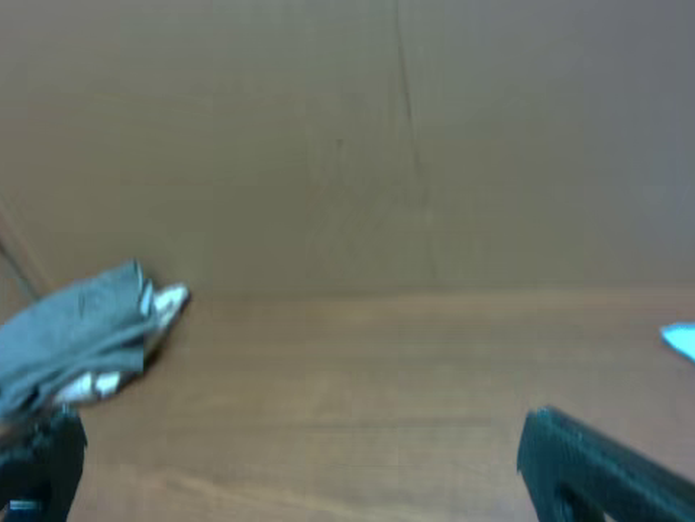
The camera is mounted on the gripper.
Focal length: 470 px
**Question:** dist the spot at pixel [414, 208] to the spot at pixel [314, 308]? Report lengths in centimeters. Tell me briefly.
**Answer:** approx 22.6 cm

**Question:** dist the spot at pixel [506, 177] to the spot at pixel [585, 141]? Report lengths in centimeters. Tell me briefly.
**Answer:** approx 9.5 cm

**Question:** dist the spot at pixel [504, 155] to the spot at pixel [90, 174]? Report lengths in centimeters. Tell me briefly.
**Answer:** approx 67.3 cm

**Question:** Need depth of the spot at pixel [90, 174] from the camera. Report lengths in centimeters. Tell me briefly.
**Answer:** Approximately 78.6 cm.

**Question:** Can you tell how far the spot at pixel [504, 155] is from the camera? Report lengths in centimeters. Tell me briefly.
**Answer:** Approximately 61.1 cm.

